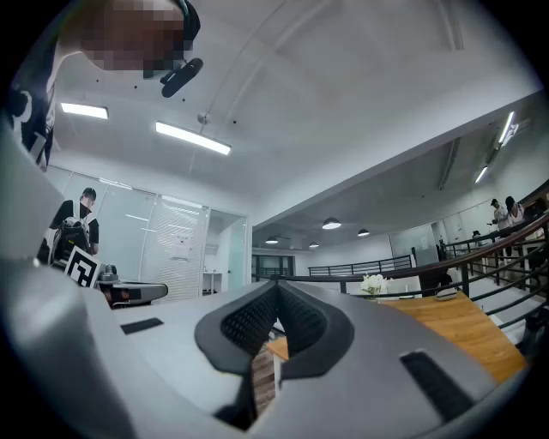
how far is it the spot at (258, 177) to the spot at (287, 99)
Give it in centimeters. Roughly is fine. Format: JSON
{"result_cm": 209}

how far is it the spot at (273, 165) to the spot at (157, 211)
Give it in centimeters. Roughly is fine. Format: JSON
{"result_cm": 278}

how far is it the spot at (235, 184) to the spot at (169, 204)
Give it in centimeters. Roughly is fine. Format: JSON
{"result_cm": 168}

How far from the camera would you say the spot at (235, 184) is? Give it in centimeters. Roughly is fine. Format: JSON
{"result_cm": 333}

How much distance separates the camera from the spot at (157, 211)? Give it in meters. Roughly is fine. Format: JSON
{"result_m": 2.04}

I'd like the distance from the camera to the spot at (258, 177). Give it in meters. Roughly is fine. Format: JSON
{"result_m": 3.55}

